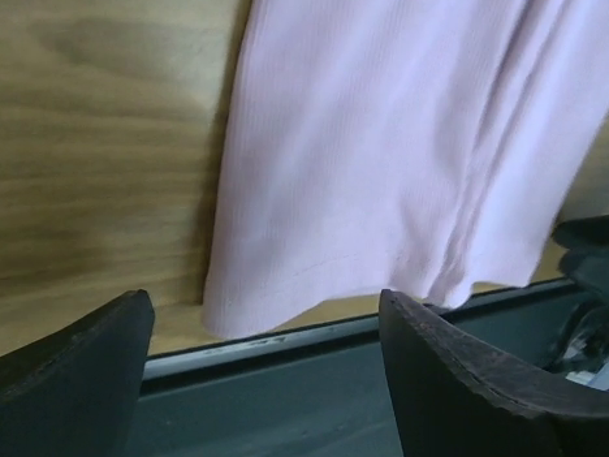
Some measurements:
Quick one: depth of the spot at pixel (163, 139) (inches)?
It's about 5.8 in away.
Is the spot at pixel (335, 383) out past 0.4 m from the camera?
no
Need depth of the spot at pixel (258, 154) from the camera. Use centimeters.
Depth: 16.0 cm.
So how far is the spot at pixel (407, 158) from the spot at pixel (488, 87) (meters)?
Around 0.042 m, point to point.
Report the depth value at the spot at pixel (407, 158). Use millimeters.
Estimated at 202 mm.
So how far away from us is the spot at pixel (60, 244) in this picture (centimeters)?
I'd say 14.7 cm.
